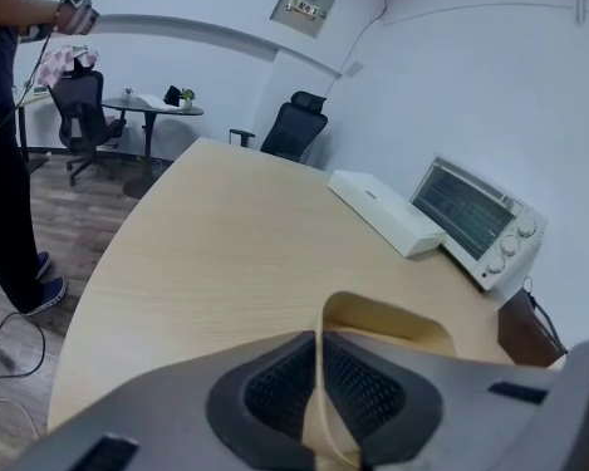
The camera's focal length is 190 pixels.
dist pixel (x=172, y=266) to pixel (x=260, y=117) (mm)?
They're about 2090 millimeters apart.

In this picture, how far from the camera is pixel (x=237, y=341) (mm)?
I'd say 145 millimeters.

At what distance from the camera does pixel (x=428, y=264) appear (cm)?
Roughly 40 centimeters from the viewpoint.

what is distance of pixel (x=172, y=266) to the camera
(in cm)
Close to 18 centimeters.

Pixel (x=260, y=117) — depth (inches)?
Depth: 71 inches.

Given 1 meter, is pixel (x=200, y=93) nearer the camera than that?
no

